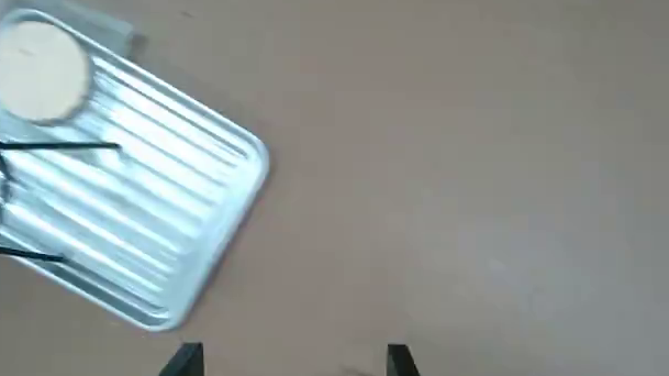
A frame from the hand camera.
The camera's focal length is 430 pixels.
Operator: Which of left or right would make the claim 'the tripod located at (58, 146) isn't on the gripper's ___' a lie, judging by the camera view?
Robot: left
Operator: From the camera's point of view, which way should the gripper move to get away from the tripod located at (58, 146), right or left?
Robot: right
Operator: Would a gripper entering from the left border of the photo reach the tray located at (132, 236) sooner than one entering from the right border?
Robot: yes
